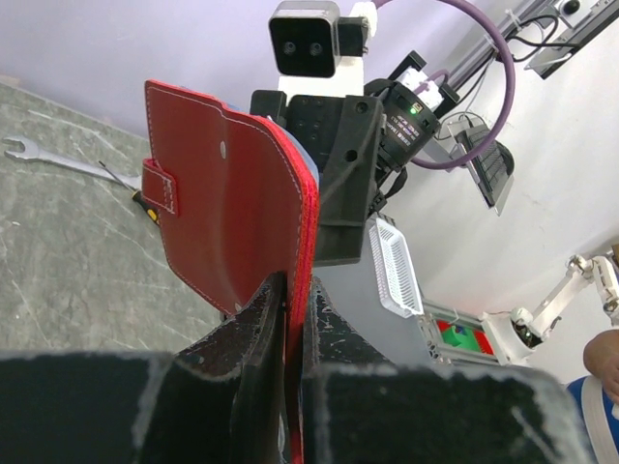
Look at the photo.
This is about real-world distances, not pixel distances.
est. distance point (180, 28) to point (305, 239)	68.5 centimeters
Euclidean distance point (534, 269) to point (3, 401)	244.8 centimeters
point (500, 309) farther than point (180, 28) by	177.6 centimeters
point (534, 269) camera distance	215.7 centimeters
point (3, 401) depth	3.2 centimeters
